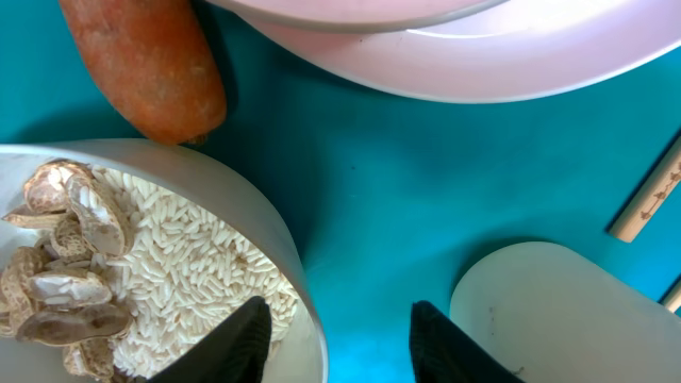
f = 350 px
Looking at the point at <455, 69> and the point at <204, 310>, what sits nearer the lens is the point at <455, 69>.
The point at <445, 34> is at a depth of 10 cm.
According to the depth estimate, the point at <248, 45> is 10 cm from the camera.
